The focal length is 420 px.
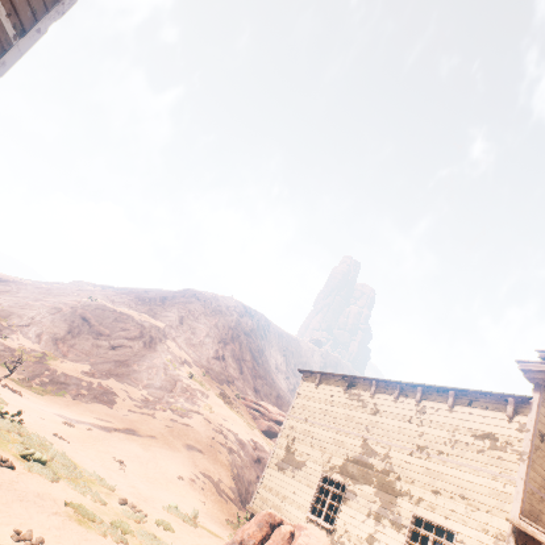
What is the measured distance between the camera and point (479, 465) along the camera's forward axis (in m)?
12.2

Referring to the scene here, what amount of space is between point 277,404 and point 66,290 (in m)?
33.3

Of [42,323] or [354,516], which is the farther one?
[42,323]

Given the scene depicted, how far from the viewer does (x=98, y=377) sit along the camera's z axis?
34.4 meters

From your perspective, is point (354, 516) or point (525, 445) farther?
point (354, 516)

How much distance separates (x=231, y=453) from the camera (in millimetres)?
29337

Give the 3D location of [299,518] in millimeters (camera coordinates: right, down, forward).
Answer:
(865, 8840, 15689)

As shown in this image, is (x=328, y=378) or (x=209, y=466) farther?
(x=209, y=466)

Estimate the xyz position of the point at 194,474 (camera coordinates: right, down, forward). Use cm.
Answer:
(-429, 1071, 2246)

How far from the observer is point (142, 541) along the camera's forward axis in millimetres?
9079

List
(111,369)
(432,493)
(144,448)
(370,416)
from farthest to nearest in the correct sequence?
(111,369), (144,448), (370,416), (432,493)

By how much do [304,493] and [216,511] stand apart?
6.08 metres

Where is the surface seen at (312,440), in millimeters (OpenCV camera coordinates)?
(1498, 6739, 17435)

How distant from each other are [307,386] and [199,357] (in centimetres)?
3291

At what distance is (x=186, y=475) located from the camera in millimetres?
21753

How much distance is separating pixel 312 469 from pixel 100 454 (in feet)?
27.9

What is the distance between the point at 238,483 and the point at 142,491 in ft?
44.1

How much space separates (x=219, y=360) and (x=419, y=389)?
132ft

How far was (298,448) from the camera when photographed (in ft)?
58.3

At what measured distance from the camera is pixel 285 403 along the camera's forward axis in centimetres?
6124

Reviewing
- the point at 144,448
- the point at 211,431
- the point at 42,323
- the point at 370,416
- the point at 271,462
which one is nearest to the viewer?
the point at 370,416

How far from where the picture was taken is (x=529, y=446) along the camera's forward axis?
11.6m

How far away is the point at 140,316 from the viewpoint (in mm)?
48413
